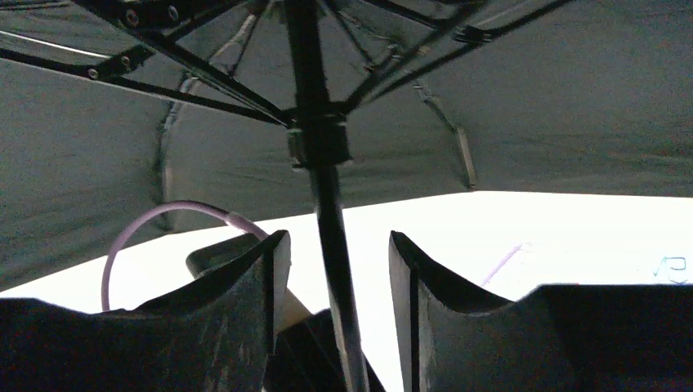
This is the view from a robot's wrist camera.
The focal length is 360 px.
1. What's the lateral misalignment of the hub at x=318, y=138 relative to the jaws?
Left 0.6cm
2. How far does the hand need to go straight ahead to be even with the hub at x=318, y=138?
About 1.3cm
